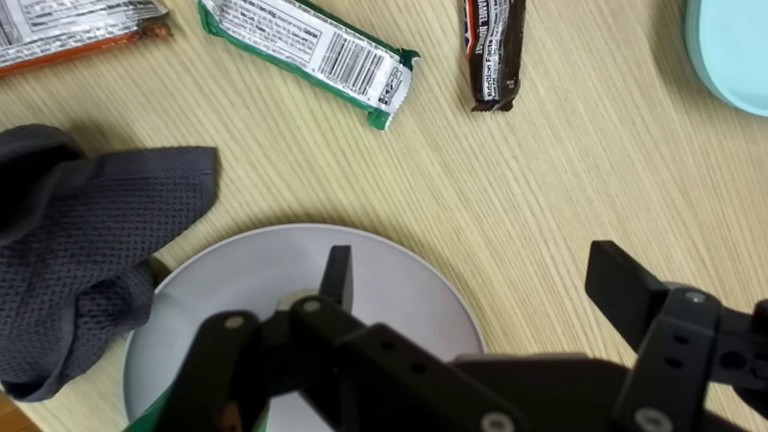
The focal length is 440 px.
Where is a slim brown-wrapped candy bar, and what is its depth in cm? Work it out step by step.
Pixel: (494, 23)
Endpoints: (467, 55), (521, 55)
Apparent size = 521 − 467 = 54 px
Real size ≈ 3.2 cm
Depth = focal length × real size / apparent size = 440 × 3.2 / 54 = 26.1 cm
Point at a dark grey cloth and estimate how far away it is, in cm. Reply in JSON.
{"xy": [94, 210], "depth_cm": 26.7}
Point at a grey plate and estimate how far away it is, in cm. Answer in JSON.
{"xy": [265, 264], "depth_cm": 30.1}
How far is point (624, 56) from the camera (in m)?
0.284
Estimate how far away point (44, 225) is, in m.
0.255
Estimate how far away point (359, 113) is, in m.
0.283
